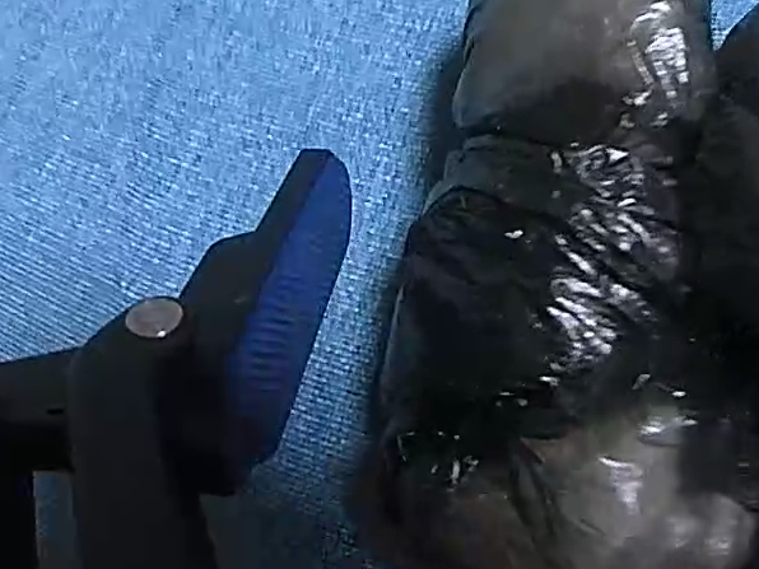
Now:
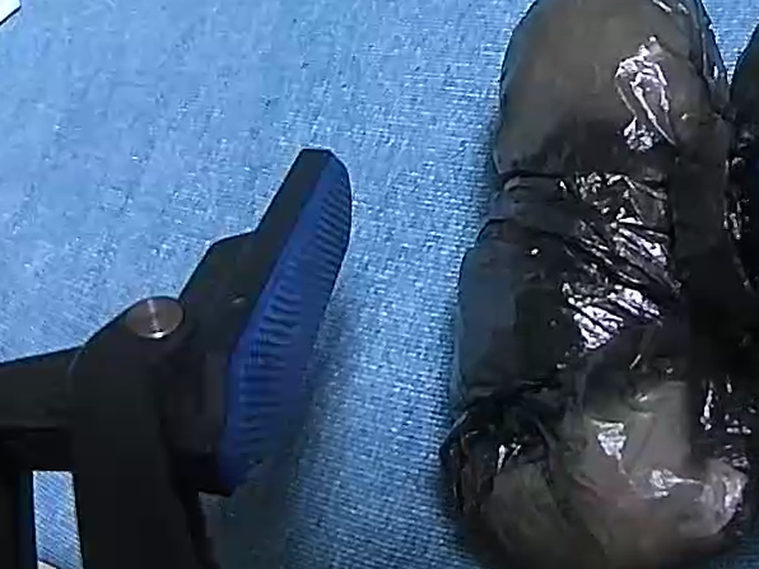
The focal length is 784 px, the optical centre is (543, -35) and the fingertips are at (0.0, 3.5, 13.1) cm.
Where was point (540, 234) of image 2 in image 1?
[525, 214]
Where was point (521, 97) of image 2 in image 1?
[500, 43]
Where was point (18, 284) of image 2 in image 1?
out of view
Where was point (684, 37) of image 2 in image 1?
out of view
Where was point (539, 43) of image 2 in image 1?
out of view
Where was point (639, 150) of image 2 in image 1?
[651, 126]
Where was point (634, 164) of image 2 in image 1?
[639, 140]
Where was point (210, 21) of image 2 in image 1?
out of view
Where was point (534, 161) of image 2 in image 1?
[515, 120]
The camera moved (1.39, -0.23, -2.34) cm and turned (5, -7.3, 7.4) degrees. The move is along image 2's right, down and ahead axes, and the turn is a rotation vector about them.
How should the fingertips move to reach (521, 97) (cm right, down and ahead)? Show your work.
Match in image 1: (500, 43)
Lens distortion: small
Corrected for the turn = (500, 43) rotated by (-5, 7.3, -7.4) degrees = (615, 111)
Parallax in x = 615 - 521 = 94 px
Pixels from centre = 615 - 543 = 72 px
Depth = (focal length × move right - pixels from centre × move ahead) / parallax = (784 × 1.39 - 72 × (-2.34)) / 94 = (1089.76 - (-168.48)) / 94 = 1258.24 / 94 = 13.4 cm
Right of the camera = (x - centre x) × depth / focal length = (521 - 543) × 13.4 / 784 = -0.4 cm
Down from the camera = (y - centre y) × depth / focal length = (97 - (-35)) × 13.4 / 784 = 2.3 cm
Offset = (right, down, depth) - fingertips = (-0.4, 2.3, 13.4) - (0.0, 3.5, 13.1) = (-0.4, -1.2, 0.3) cm
Would closing now pinch that exact spot? maybe
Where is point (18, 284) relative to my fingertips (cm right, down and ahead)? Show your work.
Match in image 1: out of view, so can't triangulate
Depth by eye ≈ 17.0 cm
Right of the camera ≈ -14.7 cm
Down from the camera ≈ 8.9 cm
Offset = (right, down, depth) - fingertips = (-14.7, 8.9, 17.0) - (0.0, 3.5, 13.1) = (-14.7, 5.4, 3.9) cm
Would closing now pinch that exact spot? no
